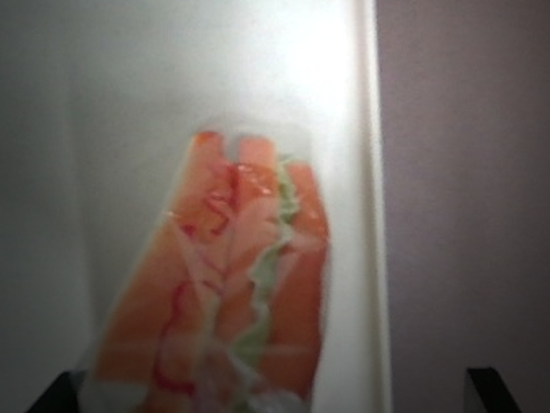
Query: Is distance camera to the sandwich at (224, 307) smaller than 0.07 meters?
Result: nope
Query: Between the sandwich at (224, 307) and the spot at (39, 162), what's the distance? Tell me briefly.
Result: About 0.109 meters, straight-line.
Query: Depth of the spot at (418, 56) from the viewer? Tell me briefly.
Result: The spot at (418, 56) sits about 0.228 meters away.
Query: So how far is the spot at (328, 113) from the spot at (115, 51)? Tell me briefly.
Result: About 0.078 meters apart.
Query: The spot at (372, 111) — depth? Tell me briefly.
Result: Somewhere near 0.223 meters.
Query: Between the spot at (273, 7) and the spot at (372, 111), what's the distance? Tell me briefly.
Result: Roughly 0.052 meters.
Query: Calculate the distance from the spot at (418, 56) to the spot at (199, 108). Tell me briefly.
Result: It's about 0.083 meters.
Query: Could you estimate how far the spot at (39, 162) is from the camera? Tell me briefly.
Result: The depth is 0.225 meters.
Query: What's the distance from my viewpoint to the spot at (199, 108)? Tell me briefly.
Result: The spot at (199, 108) sits about 0.225 meters away.
